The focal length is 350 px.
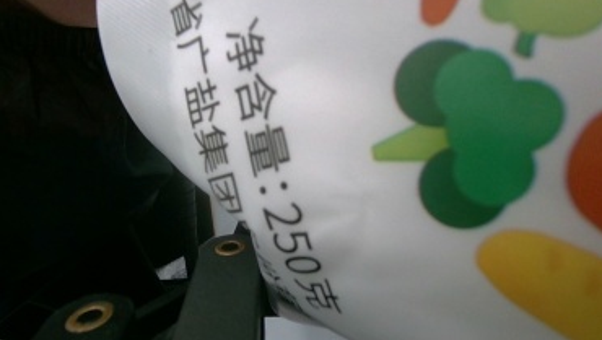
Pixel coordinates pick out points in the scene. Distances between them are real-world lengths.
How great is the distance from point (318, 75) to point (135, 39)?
0.162 feet

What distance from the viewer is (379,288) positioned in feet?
0.211

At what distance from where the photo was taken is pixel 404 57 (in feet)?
0.176

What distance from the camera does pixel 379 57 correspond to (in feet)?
0.182

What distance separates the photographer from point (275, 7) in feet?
0.209

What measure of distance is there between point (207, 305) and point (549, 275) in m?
0.058

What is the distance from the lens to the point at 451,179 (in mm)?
54

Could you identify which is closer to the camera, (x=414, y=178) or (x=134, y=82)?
(x=414, y=178)

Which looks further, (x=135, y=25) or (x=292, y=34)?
(x=135, y=25)

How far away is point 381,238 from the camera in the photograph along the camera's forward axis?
60 mm

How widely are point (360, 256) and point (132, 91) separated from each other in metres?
0.067

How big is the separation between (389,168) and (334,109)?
0.014 m

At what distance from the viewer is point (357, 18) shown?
2.22 inches

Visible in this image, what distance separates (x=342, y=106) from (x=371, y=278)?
3.2 cm

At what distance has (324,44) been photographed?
6.0 centimetres

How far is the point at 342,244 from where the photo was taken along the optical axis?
6.5 cm

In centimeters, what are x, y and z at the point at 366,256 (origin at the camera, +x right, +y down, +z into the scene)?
(1.2, 1.5, 6.3)

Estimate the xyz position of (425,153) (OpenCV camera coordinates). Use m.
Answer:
(0.020, -0.003, 0.055)

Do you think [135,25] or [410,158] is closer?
[410,158]

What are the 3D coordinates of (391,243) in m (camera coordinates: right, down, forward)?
(0.015, 0.013, 0.060)
